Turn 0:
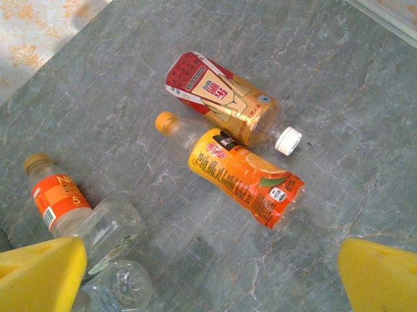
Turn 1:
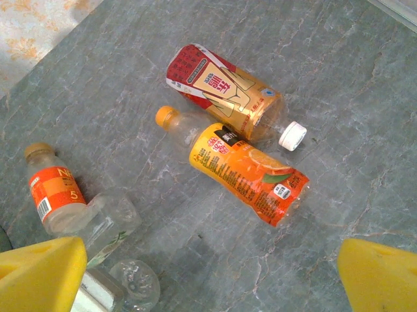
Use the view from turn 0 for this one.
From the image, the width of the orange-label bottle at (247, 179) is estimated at 53 mm.
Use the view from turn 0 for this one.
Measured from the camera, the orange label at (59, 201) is 346 mm away.
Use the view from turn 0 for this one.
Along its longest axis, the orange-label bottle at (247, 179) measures 120 mm.
